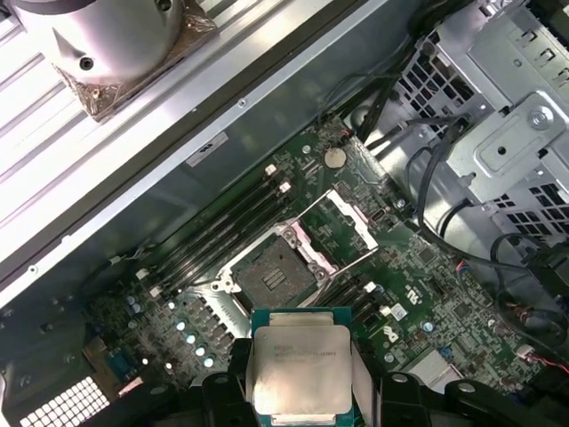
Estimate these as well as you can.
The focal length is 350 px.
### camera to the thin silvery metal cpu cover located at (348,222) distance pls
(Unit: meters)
About 0.327 m.

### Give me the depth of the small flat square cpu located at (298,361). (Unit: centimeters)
About 15.4 cm.

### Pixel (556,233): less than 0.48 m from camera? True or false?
True.

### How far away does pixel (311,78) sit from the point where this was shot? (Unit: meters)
About 0.231 m.

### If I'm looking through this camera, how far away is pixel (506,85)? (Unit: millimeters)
About 250 mm.

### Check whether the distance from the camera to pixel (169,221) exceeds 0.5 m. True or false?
False.

